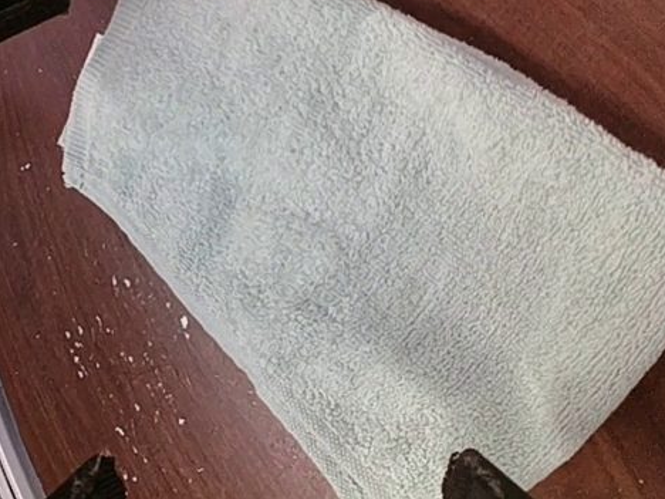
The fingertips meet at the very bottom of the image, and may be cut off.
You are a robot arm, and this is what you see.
1. how far in front of the tool tip is the towel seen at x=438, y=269, along the approach
1.9 inches
2. Before grasping the towel, should you move the gripper right?
Yes
